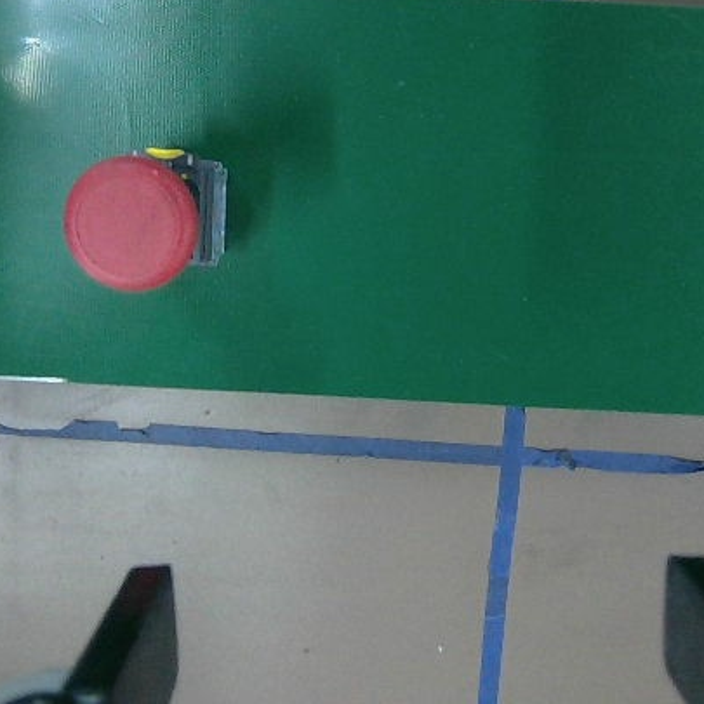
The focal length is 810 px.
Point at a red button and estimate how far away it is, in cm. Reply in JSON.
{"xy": [132, 225], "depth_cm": 23.6}
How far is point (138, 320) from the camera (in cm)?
31.1
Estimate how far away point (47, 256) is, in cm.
30.9
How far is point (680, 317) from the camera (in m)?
0.306
